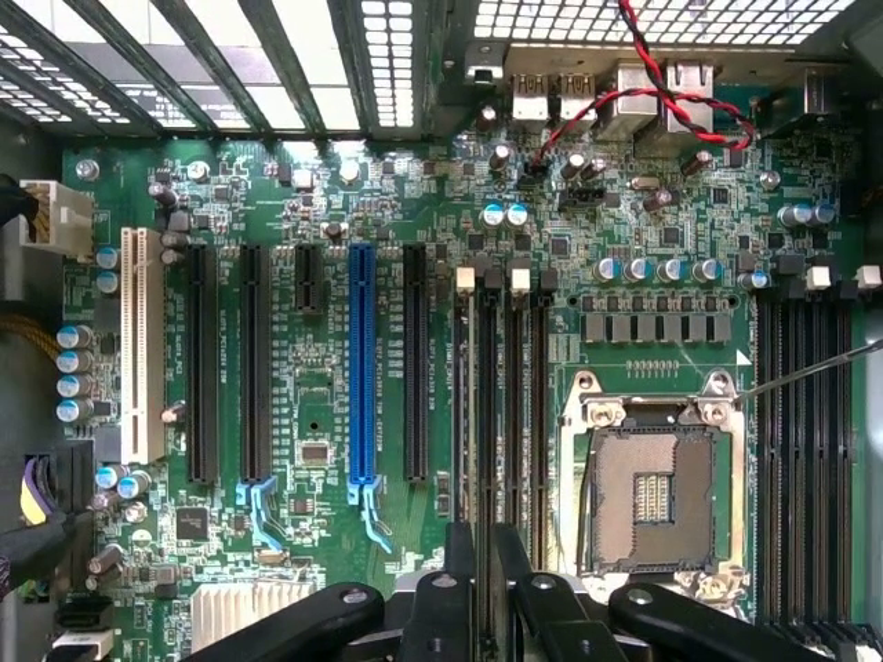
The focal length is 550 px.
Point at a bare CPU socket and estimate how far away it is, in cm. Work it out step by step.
Pixel: (653, 497)
Edge pixels: (651, 431), (653, 571)
Span in pixels = sqrt((653 - 651)^2 + (571 - 431)^2) = 140 px
Actual span ≈ 5.7 cm
Depth = focal length * actual span / span in pixels = 550 * 5.7 / 140 = 22.4 cm
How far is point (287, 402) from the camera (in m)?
0.213
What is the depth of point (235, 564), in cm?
21.1
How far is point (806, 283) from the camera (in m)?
0.203
